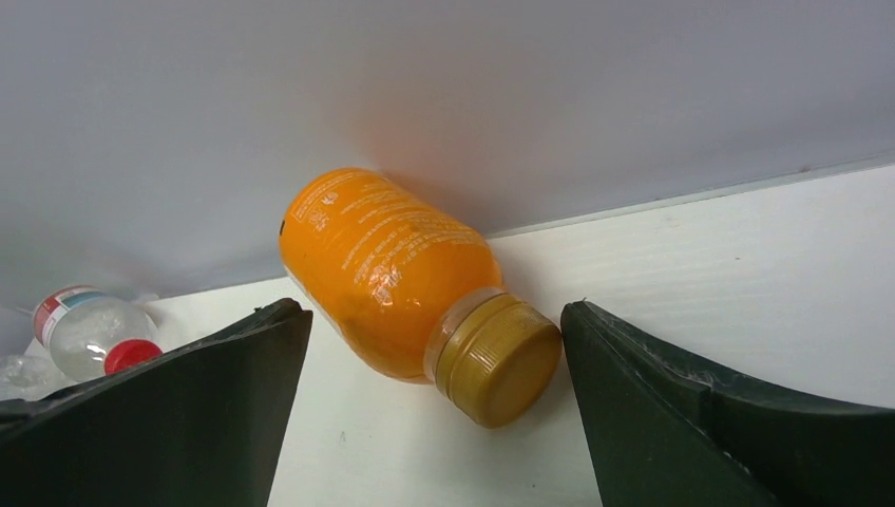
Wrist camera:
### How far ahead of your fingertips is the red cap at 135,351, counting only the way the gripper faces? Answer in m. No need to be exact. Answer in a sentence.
Looking down the gripper's axis, the fingertips are behind the red cap at 135,351 by 0.06 m.

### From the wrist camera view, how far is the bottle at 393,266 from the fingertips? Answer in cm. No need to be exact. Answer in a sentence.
Measured from the fingertips, the bottle at 393,266 is 2 cm away.

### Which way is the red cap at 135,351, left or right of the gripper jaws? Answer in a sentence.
The red cap at 135,351 is positioned to the gripper's left.

